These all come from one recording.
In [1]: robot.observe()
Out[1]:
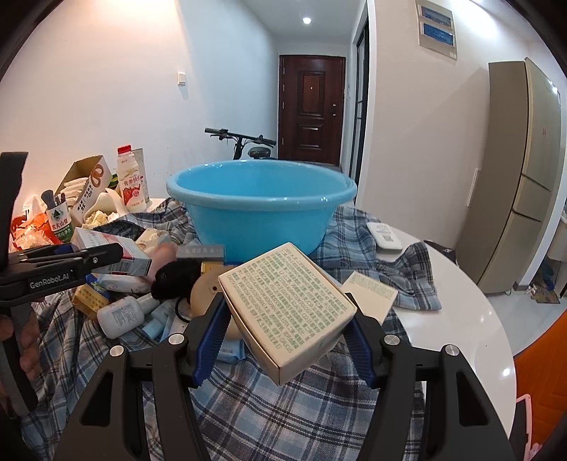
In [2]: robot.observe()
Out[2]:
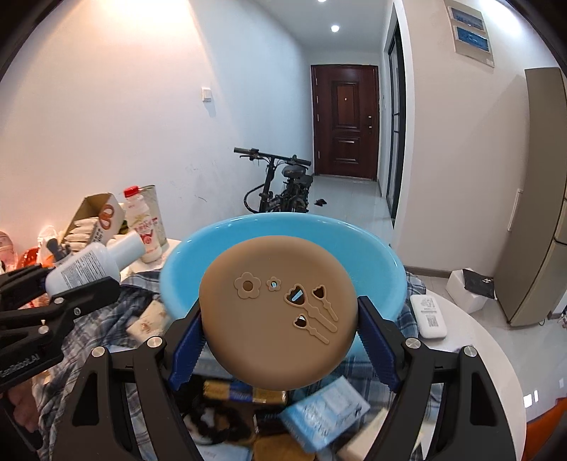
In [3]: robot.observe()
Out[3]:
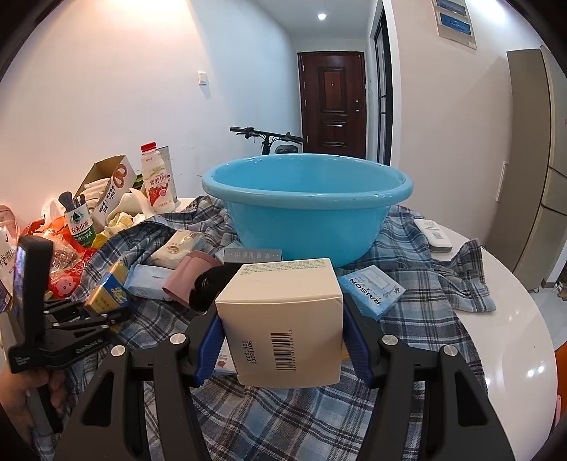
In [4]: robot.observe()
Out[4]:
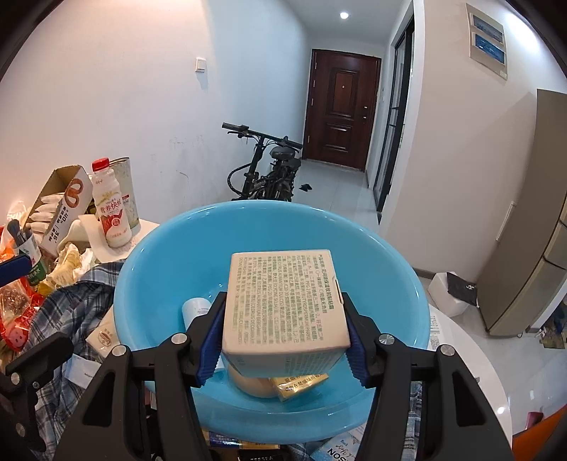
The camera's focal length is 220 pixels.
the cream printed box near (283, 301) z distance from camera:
9.9 centimeters
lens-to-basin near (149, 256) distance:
19.3 centimeters
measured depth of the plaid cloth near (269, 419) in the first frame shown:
14.6 centimeters
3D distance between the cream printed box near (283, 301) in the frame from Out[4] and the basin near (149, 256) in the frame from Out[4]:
16.7 centimeters
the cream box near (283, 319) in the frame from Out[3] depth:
9.2 centimeters
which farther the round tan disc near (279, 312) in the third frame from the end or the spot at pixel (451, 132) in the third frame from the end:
The spot at pixel (451, 132) in the third frame from the end
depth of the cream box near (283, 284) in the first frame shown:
9.2 centimeters
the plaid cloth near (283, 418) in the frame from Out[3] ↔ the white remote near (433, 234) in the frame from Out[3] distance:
36.1 centimeters
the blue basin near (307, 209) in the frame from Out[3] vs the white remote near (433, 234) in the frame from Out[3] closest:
The blue basin
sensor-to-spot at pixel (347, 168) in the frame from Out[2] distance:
363.3 centimeters
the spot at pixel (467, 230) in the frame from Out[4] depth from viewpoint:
110.2 centimeters
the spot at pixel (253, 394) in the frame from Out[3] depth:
14.1 centimeters
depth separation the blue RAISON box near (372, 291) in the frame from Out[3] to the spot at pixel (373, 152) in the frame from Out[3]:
274.7 centimeters
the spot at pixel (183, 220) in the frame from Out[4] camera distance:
24.9 centimeters
